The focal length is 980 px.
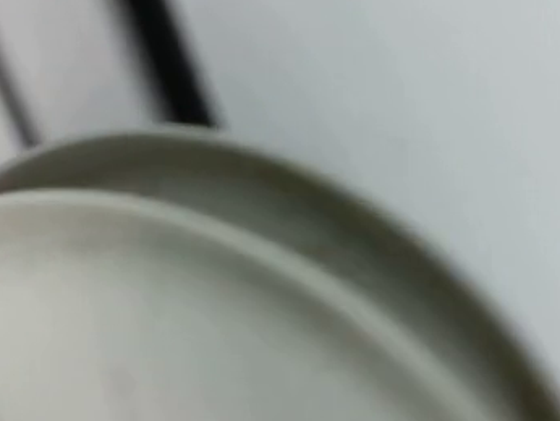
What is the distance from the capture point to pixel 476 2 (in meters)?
0.223

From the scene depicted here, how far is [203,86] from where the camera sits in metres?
0.256

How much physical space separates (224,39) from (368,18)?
3.9 centimetres

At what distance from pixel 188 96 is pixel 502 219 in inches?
3.41

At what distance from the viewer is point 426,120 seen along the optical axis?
0.763ft

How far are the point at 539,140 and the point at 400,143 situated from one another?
0.032 metres

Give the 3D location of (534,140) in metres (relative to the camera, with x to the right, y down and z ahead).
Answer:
(0.058, -0.016, 0.224)

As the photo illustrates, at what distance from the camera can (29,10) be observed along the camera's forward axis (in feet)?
0.889

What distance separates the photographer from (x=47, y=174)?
216 millimetres

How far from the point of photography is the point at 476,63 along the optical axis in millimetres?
226

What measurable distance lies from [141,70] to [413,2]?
76 millimetres

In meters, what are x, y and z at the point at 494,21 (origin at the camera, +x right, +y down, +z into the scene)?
(0.048, -0.042, 0.222)

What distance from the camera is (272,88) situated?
0.248m

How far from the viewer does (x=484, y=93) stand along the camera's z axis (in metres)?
0.227

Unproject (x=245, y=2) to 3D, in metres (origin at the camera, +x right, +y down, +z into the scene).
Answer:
(-0.008, -0.051, 0.247)

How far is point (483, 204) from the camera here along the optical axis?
9.06 inches

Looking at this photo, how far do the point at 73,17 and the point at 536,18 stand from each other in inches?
4.82
